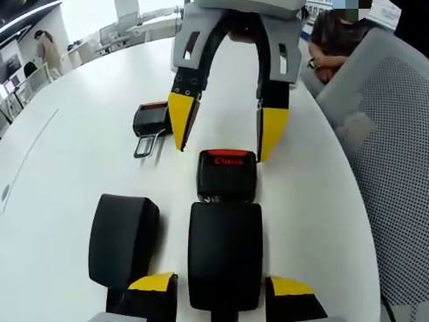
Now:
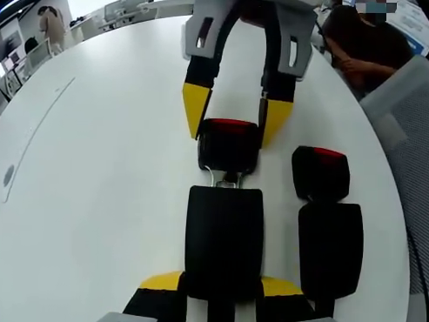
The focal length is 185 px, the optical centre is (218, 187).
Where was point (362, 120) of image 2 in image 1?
[313, 116]
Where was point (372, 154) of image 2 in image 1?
[320, 150]
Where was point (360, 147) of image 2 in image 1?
[302, 145]
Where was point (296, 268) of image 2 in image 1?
hidden
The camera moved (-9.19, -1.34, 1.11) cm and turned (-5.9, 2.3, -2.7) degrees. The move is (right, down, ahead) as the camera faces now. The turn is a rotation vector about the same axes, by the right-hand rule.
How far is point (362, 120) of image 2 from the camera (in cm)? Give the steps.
Match in image 1: (313, 116)
Lens distortion: too large to triangulate
Depth by eye ≈ 21.1 cm
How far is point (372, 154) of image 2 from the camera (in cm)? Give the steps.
Match in image 1: (320, 150)
Lens distortion: too large to triangulate
Depth by eye ≈ 18.3 cm
